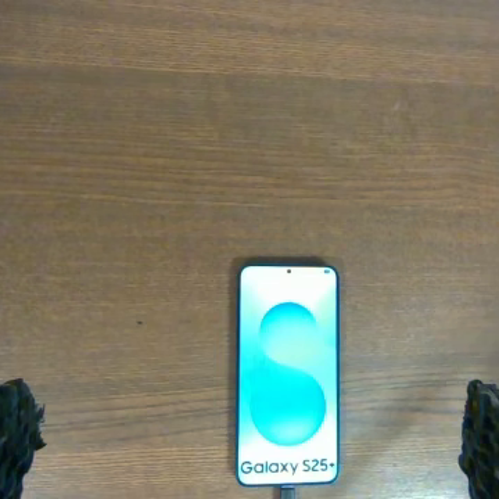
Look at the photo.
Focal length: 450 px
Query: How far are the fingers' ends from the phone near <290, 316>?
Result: about 23.8 centimeters
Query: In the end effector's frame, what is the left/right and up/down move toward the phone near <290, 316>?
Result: 2.4 centimeters right, 11.8 centimeters down
